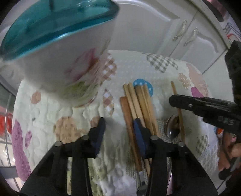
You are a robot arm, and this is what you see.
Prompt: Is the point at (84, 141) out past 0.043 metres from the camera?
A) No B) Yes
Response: B) Yes

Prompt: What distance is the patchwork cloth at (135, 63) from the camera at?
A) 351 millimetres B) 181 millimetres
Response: B) 181 millimetres

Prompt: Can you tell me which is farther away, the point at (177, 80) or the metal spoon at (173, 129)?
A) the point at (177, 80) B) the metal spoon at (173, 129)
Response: A) the point at (177, 80)

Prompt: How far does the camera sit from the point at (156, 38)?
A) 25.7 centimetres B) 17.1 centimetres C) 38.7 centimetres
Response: A) 25.7 centimetres

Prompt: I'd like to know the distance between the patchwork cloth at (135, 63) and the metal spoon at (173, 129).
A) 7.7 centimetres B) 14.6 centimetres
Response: B) 14.6 centimetres

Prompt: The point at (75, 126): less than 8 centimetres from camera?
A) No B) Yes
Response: A) No

